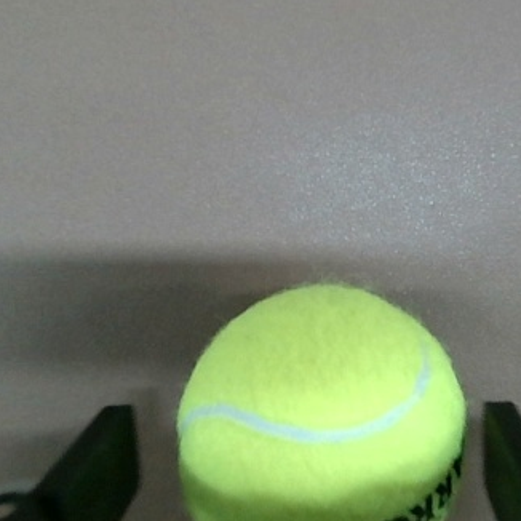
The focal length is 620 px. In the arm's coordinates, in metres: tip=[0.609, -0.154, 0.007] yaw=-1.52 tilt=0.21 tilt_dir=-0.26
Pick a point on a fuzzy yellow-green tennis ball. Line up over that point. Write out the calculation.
Fuzzy yellow-green tennis ball: at (322, 413)
Where the gripper would land: (311, 428)
Error right in the image ≈ 0.002 m
Error up in the image ≈ 0.015 m
Image right, in the arm's axes = (cos(yaw), sin(yaw)) = (cos(-1.52), sin(-1.52)) = (0.051, -0.999)
Image up, in the arm's axes = (-sin(yaw), cos(yaw)) = (0.999, 0.051)
Move = error right * image right + error up * image up = 0.002 * (0.051, -0.999) + 0.015 * (0.999, 0.051) = (0.015, -0.001) m
New position = tip + move = (0.609, -0.154) + (0.015, -0.001) = (0.624, -0.155) m
Length of the move = sqrt(0.015^2 + (-0.001)^2) = 0.015 m
Lined up already (within 0.02 m)? 0.015 < 0.02, so yes
